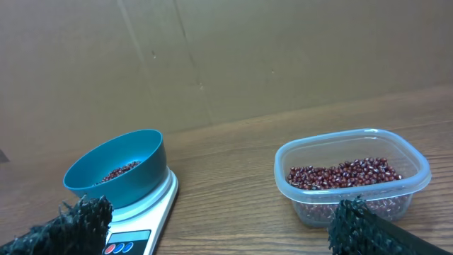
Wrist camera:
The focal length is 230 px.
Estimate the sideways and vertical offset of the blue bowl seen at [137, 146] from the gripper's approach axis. left 17.9 centimeters, then down 15.9 centimeters
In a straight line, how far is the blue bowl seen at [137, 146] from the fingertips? about 41.1 centimeters
